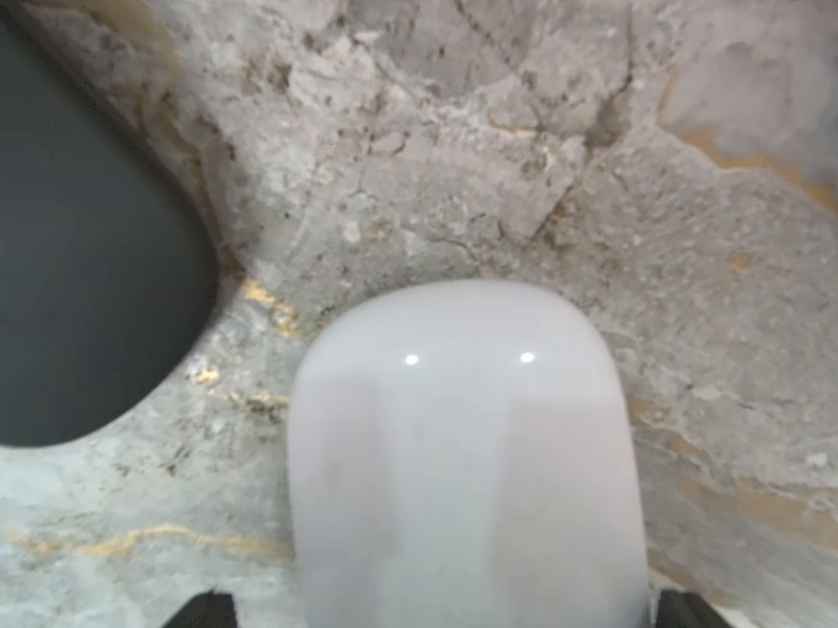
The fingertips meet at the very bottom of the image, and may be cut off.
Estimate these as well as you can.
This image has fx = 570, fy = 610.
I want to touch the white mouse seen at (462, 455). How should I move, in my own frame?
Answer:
Measured from the fingertips in the gripper frame, the white mouse lies 0.0in right, 1.1in up and 0.3in forward.
